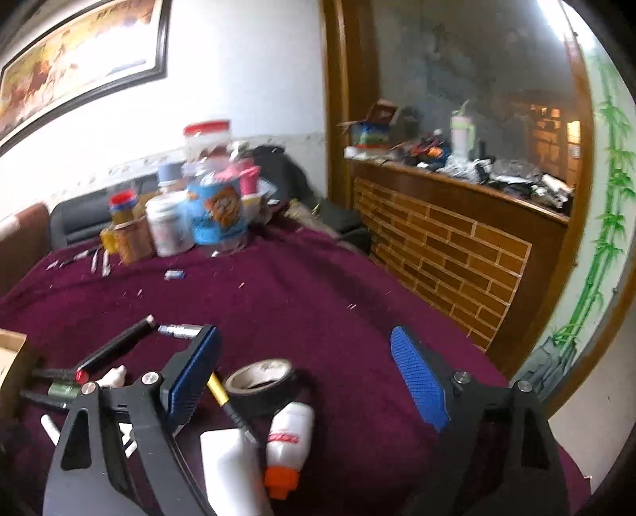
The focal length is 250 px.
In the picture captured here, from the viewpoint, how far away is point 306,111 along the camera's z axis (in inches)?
61.26

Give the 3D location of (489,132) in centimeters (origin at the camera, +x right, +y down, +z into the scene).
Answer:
(66.8, -46.5, 61.2)

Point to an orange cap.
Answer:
(283, 480)

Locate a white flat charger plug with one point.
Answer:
(231, 472)

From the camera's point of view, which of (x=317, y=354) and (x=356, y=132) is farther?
(x=356, y=132)

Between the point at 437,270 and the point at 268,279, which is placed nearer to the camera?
the point at 268,279

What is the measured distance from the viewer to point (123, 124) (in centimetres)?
111.7

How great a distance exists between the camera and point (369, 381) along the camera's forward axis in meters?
0.187

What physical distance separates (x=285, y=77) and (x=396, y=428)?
74.88 inches

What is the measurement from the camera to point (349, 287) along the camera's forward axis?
0.955 feet

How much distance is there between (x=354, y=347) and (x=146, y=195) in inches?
18.22

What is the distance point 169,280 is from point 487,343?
93.3cm

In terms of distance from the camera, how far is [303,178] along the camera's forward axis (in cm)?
154.8

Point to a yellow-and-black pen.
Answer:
[223,397]

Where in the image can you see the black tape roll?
(260, 381)

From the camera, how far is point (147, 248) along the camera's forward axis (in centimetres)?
39.6

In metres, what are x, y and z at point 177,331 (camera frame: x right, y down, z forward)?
(-0.138, 0.077, 0.233)

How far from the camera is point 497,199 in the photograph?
20.62 inches

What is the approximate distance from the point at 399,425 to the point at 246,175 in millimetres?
514

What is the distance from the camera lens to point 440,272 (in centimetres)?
79.4

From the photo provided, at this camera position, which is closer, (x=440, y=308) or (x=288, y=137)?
(x=440, y=308)
